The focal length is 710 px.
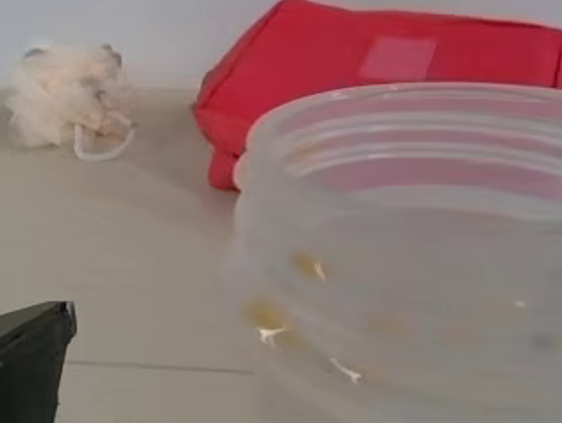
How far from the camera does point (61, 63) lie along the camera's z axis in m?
0.56

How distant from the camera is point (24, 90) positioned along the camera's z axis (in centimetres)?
55.9

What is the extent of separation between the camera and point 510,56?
0.54 meters

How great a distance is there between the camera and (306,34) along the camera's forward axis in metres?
0.57

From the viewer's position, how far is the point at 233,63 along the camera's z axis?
0.52 metres

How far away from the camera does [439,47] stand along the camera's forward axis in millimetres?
558

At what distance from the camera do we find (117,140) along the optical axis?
1.836 ft
